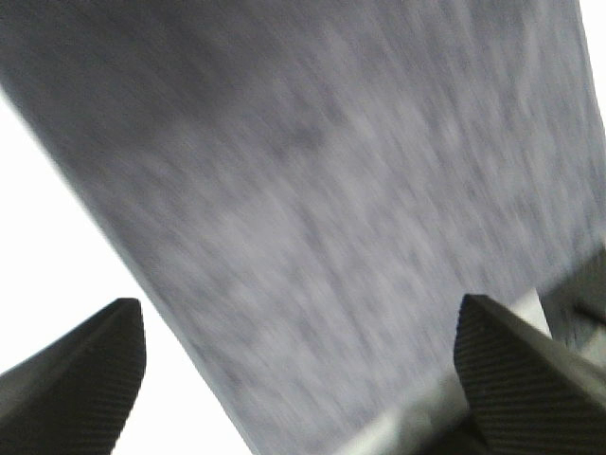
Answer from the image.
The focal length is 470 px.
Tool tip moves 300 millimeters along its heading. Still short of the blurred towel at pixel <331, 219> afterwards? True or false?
False.
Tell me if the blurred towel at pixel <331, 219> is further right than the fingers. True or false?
True.
